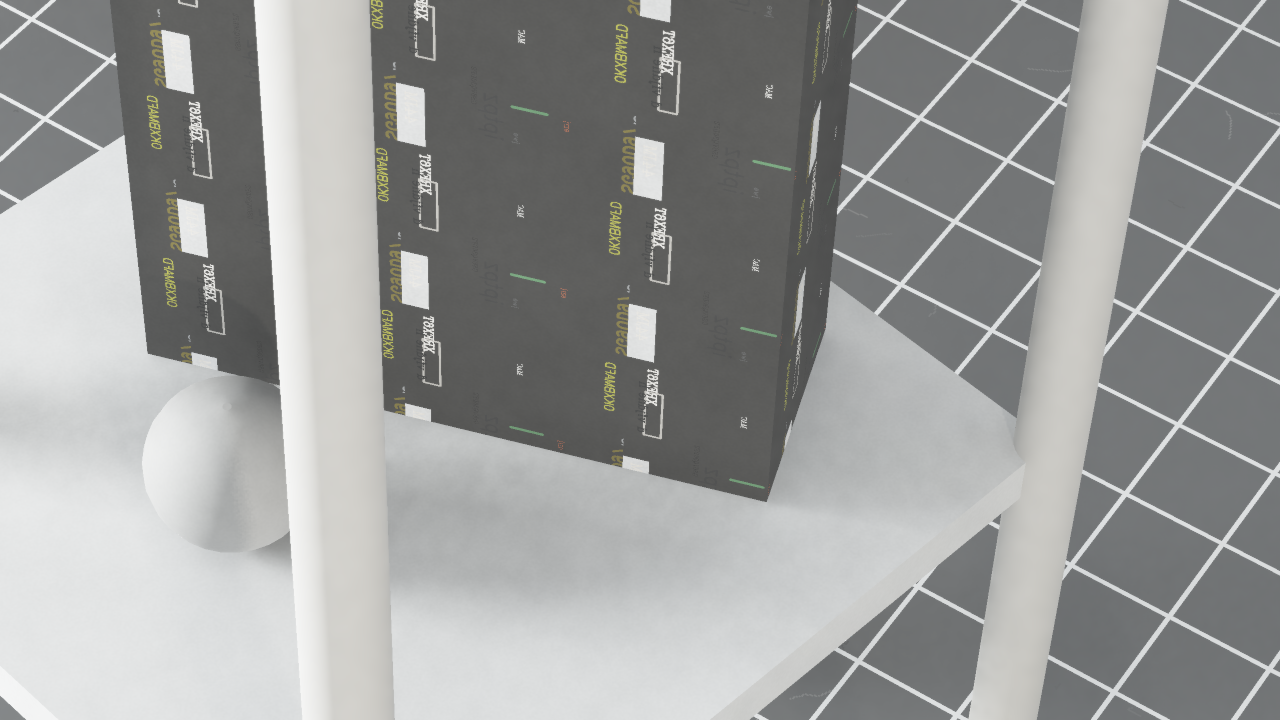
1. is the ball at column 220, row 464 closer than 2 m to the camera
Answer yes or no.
Yes
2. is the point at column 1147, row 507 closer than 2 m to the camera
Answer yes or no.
Yes
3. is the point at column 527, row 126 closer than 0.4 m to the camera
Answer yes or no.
No
